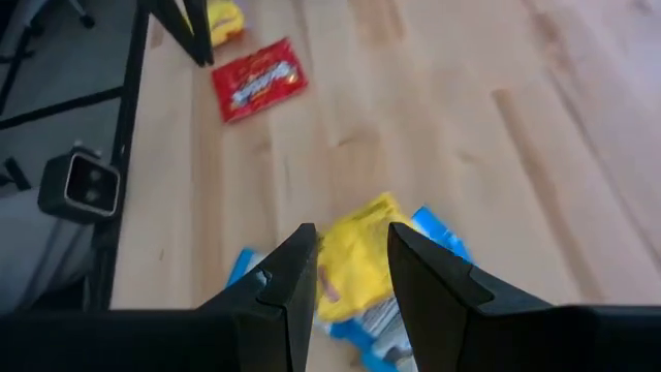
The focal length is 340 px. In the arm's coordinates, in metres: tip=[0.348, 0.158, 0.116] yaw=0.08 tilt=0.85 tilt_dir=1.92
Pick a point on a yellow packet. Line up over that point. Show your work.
Yellow packet: pixel (355, 257)
Where the gripper would land: (399, 292)
Error right in the picture ≈ -0.021 m
Error up in the picture ≈ 0.016 m
Picture right, in the arm's axes = (cos(yaw), sin(yaw)) = (cos(0.08), sin(0.08)) = (0.997, 0.080)
Picture up, in the arm's axes = (-sin(yaw), cos(yaw)) = (-0.080, 0.997)
Move = error right · picture right + error up · picture up = -0.021 · (0.997, 0.080) + 0.016 · (-0.080, 0.997) = (-0.022, 0.014) m
Target = tip + move = (0.348, 0.158) + (-0.022, 0.014) = (0.326, 0.172) m
Distance to move = √((-0.022)² + 0.014²) = 0.026 m
Lined up before the move (within 0.02 m)? 0.026 ≥ 0.02, so no
